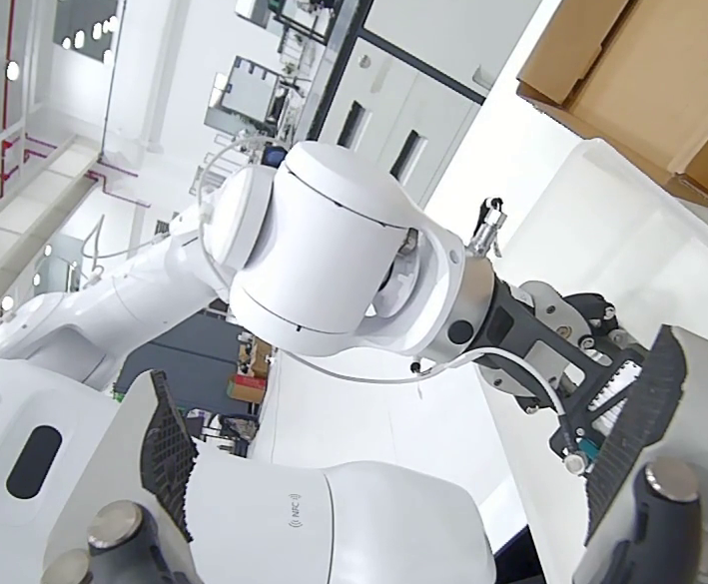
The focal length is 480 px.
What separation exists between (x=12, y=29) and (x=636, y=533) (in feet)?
24.41

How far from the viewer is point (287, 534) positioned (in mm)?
446

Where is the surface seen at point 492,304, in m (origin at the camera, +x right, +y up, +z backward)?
(0.075, -0.007, -0.267)

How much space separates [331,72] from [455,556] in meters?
0.89

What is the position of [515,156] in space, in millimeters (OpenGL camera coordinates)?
(217, 191, -664)

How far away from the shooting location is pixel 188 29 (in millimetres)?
5992

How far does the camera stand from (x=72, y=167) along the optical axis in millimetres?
6378

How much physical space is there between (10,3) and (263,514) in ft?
23.09

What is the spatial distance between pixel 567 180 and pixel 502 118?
1.327 ft

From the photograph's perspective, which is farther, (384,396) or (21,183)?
(21,183)

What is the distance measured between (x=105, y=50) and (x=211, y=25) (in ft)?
4.40

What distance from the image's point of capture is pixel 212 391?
14.491 ft

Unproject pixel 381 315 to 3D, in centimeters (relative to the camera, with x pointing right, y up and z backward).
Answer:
(1.3, -1.4, -29.1)

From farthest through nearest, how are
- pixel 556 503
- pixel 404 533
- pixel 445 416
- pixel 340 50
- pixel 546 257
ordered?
pixel 445 416 > pixel 340 50 > pixel 404 533 > pixel 546 257 > pixel 556 503

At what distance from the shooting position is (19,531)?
355 mm

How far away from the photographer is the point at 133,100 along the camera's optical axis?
6359mm

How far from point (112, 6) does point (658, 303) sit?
720.1 centimetres

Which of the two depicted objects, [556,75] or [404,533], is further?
[556,75]

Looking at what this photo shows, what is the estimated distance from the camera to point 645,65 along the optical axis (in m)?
0.46

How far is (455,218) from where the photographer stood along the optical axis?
81.1 centimetres

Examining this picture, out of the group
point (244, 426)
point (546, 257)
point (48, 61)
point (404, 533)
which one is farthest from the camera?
point (48, 61)

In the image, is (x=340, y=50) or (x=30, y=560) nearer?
(x=30, y=560)

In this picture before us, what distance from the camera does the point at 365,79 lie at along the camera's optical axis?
987mm
